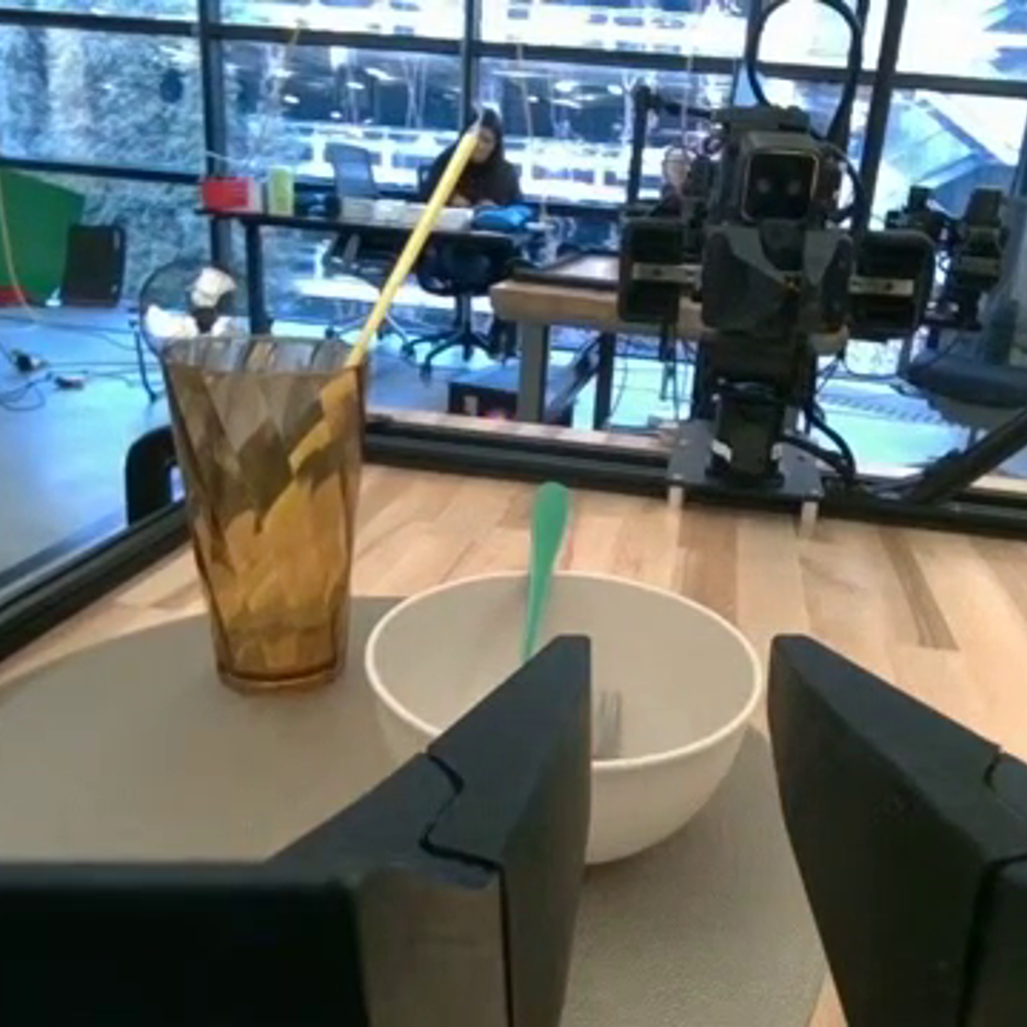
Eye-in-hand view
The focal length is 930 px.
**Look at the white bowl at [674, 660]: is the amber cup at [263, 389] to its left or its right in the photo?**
Left

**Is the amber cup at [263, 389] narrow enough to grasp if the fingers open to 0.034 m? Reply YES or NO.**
NO

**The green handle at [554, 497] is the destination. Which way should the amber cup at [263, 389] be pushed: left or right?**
Right

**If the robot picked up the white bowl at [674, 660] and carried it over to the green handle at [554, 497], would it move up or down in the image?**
Up

